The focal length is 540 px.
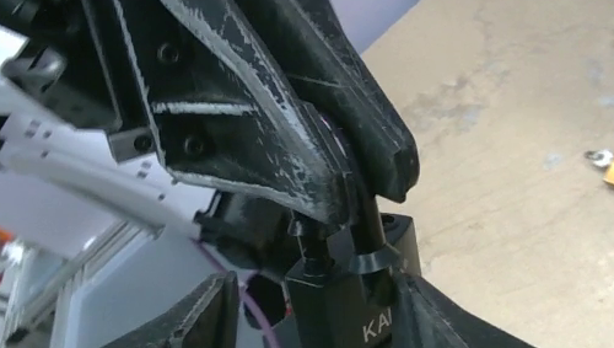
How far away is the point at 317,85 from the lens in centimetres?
13.2

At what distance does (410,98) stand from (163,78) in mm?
492

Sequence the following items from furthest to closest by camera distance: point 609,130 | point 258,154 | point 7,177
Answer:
1. point 7,177
2. point 609,130
3. point 258,154

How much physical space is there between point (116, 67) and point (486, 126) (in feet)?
1.394

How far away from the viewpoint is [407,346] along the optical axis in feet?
0.417

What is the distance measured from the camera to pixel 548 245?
42.1cm

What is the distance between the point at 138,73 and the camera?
16.1 centimetres

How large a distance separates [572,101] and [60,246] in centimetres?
103.4

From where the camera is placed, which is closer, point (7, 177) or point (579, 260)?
point (579, 260)

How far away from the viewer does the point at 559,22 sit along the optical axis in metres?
0.522

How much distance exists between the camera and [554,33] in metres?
0.521

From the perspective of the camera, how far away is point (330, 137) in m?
0.123

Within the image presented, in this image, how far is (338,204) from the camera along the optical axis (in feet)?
0.392

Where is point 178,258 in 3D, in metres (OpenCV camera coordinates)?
(-0.189, 0.124, 0.794)

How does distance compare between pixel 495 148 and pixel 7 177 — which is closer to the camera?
pixel 495 148

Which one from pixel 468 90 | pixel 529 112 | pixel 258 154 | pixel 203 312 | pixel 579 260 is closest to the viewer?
pixel 203 312

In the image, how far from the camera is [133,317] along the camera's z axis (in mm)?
801

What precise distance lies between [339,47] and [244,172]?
0.149 feet

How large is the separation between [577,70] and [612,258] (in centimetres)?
18.8

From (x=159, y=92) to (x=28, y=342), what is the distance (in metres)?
1.265

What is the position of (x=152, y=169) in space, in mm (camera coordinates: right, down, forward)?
(-138, -5, 482)

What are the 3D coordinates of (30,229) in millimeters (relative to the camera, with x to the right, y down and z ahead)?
(-554, 110, 1080)

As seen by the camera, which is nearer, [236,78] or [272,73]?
[272,73]
